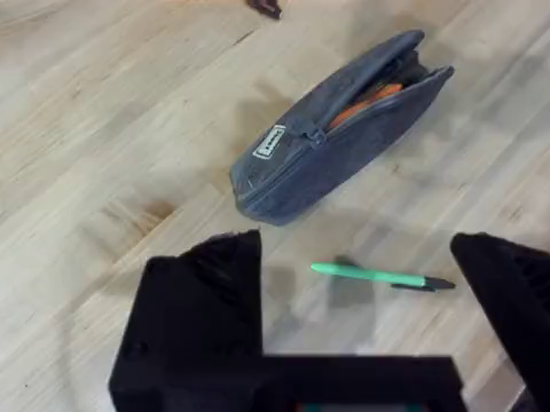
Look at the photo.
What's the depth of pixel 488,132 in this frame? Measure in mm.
473 mm
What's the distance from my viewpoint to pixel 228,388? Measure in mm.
108 mm
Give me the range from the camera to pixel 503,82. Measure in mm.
492 mm
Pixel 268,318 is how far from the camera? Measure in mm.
380 mm
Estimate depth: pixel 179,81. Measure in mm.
415 mm
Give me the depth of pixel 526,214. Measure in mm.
458 mm
